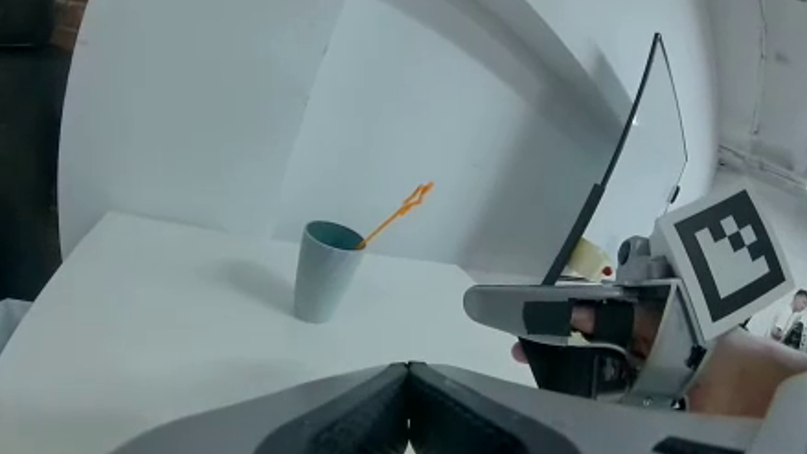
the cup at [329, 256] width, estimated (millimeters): 62
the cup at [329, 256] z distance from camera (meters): 0.299
